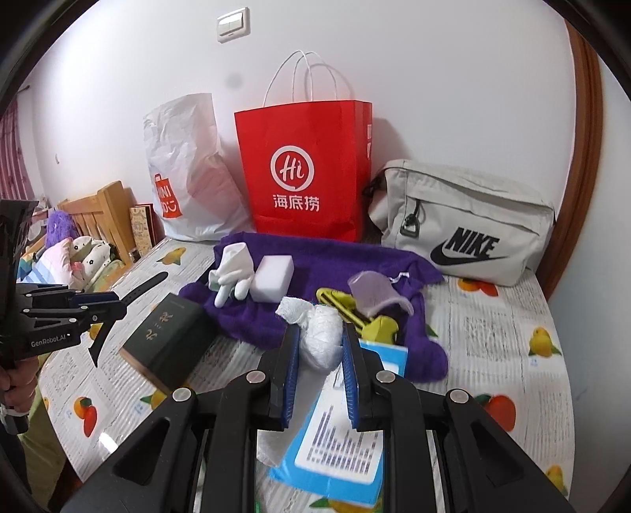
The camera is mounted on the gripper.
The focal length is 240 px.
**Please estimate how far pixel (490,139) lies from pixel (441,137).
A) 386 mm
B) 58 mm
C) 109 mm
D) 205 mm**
C)

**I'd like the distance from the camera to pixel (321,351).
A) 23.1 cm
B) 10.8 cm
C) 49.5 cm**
B)

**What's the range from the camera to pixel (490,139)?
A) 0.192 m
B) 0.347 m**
B)

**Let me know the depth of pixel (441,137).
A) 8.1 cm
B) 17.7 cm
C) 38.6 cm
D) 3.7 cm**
C)

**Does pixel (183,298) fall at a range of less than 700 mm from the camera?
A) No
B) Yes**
B)

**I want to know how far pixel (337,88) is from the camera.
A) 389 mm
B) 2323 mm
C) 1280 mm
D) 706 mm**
A)

